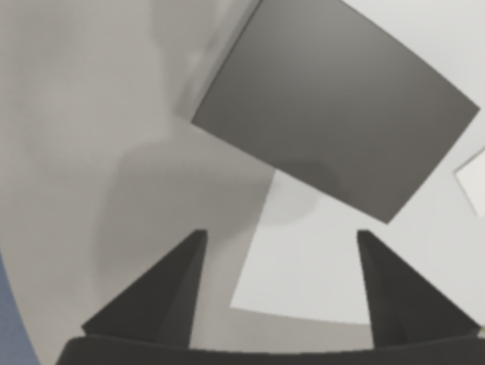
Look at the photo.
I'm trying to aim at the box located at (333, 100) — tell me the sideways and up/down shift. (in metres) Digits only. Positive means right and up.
[+0.024, +0.047]
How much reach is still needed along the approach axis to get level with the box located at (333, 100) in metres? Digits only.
0.039
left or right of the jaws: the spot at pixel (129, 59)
left
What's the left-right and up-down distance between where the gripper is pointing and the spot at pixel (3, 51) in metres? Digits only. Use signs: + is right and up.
[-0.179, +0.076]
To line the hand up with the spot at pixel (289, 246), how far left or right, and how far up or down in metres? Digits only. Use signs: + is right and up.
[+0.006, -0.069]
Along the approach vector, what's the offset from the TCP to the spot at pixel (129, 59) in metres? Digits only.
0.066
